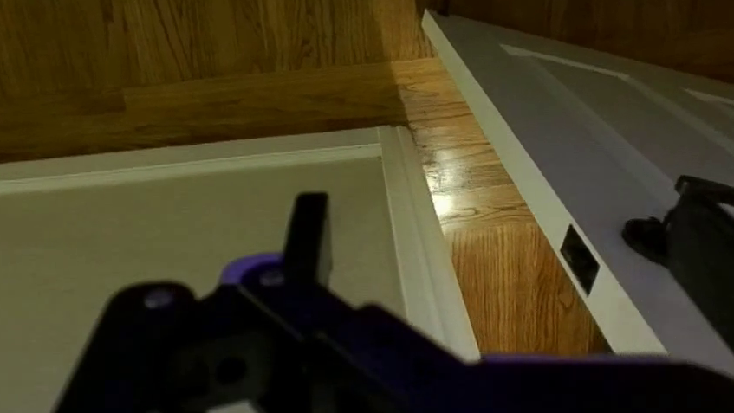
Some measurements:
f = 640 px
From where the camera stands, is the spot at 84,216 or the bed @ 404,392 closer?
I don't see any bed in this image.

Find the door. Give the pixel, then the depth in feet.
573,148, 2.1 feet

